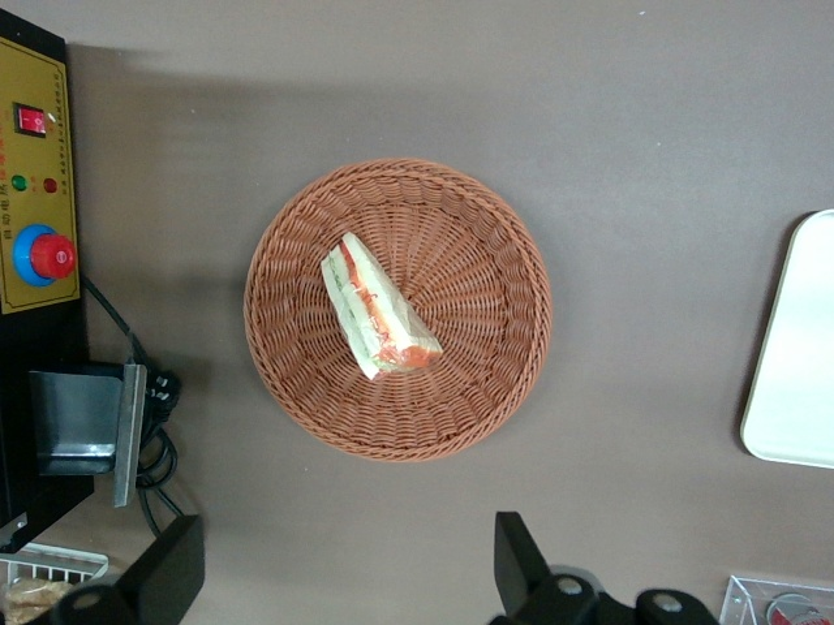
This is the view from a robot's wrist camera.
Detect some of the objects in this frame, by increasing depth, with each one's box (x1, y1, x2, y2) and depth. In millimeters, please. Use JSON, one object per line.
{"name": "sandwich", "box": [321, 233, 442, 380], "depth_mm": 434}
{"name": "black and yellow machine", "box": [0, 12, 93, 552], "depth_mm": 483}
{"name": "round wicker basket", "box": [244, 159, 551, 461], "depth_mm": 506}
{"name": "white tray", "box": [741, 210, 834, 467], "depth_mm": 528}
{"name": "white plastic basket", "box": [0, 543, 109, 585], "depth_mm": 579}

